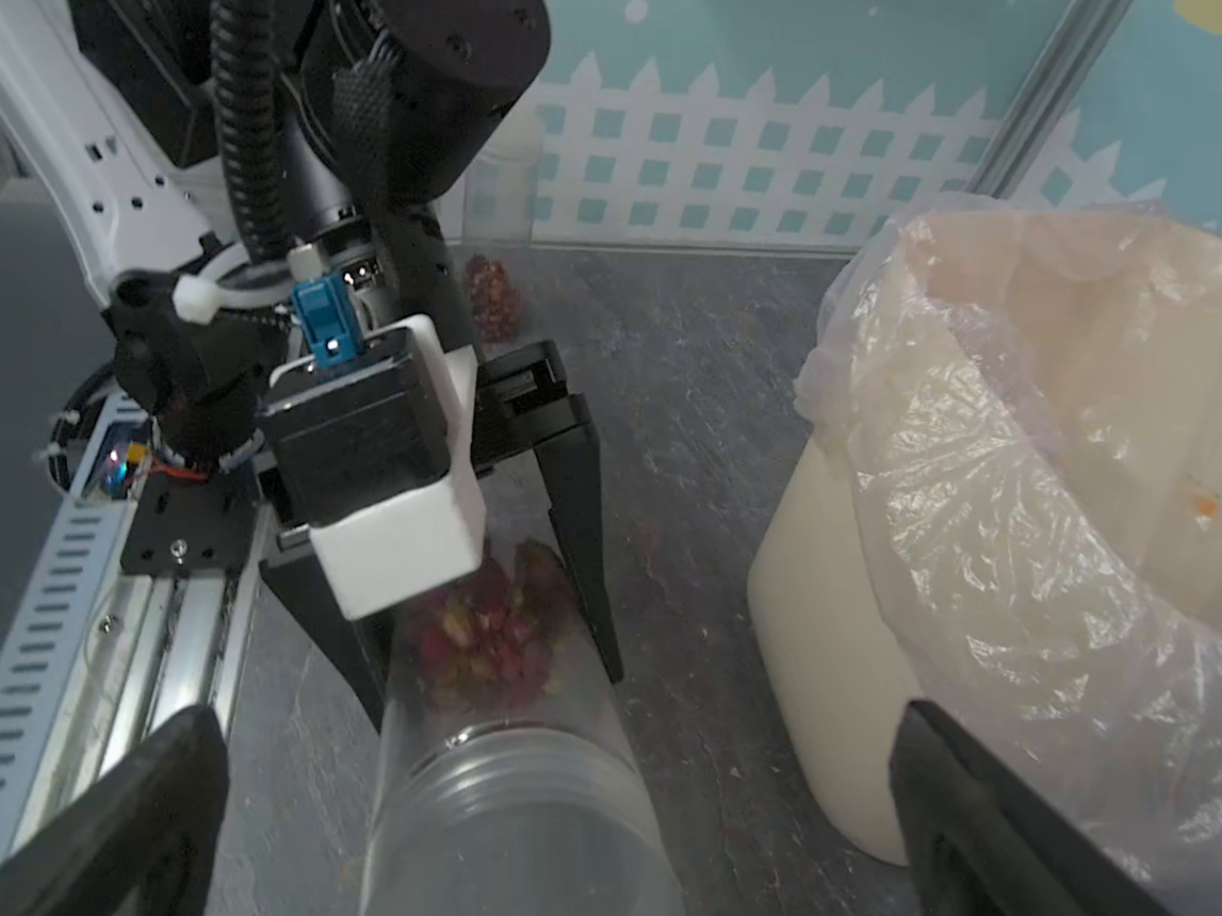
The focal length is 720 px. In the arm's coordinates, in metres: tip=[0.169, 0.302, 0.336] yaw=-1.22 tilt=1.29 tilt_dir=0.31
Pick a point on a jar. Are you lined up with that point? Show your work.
Jar: pixel (519, 821)
Going straight down, the gripper lands at: (514, 893)
Offset right in the picture ~ 0.000 m
Offset up in the picture ~ 0.009 m
Picture right, in the arm's axes = (cos(yaw), sin(yaw)) = (cos(-1.22), sin(-1.22)) = (0.344, -0.939)
Picture up, in the arm's axes = (-sin(yaw), cos(yaw)) = (0.939, 0.344)
Move = offset right * picture right + offset up * picture up = 0.000 * (0.344, -0.939) + 0.009 * (0.939, 0.344) = (0.008, 0.003) m
New position = tip + move = (0.169, 0.302) + (0.008, 0.003) = (0.177, 0.305) m
Distance to move = sqrt(0.008**2 + 0.003**2) = 0.009 m
Lined up (within 0.02 m)? 0.009 < 0.02, so yes
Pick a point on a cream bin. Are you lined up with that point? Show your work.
Cream bin: pixel (828, 620)
Going straight down, the gripper lands at: (514, 893)
Offset right in the picture ~ 0.166 m
Offset up in the picture ~ 0.147 m
Picture right, in the arm's axes = (cos(yaw), sin(yaw)) = (cos(-1.22), sin(-1.22)) = (0.344, -0.939)
Picture up, in the arm's axes = (-sin(yaw), cos(yaw)) = (0.939, 0.344)
Move = offset right * picture right + offset up * picture up = 0.166 * (0.344, -0.939) + 0.147 * (0.939, 0.344) = (0.195, -0.105) m
New position = tip + move = (0.169, 0.302) + (0.195, -0.105) = (0.364, 0.197) m
Distance to move = sqrt(0.195**2 + (-0.105)**2) = 0.221 m
Lined up (within 0.02 m)? 0.221 >= 0.02, so no
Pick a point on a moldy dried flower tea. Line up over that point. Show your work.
Moldy dried flower tea: pixel (497, 620)
Going straight down, the gripper lands at: (514, 893)
Offset right in the picture ~ -0.006 m
Offset up in the picture ~ 0.064 m
Picture right, in the arm's axes = (cos(yaw), sin(yaw)) = (cos(-1.22), sin(-1.22)) = (0.344, -0.939)
Picture up, in the arm's axes = (-sin(yaw), cos(yaw)) = (0.939, 0.344)
Move = offset right * picture right + offset up * picture up = -0.006 * (0.344, -0.939) + 0.064 * (0.939, 0.344) = (0.058, 0.028) m
New position = tip + move = (0.169, 0.302) + (0.058, 0.028) = (0.227, 0.330) m
Distance to move = sqrt(0.058**2 + 0.028**2) = 0.064 m
Already lined up (within 0.02 m)? 0.064 >= 0.02, so no
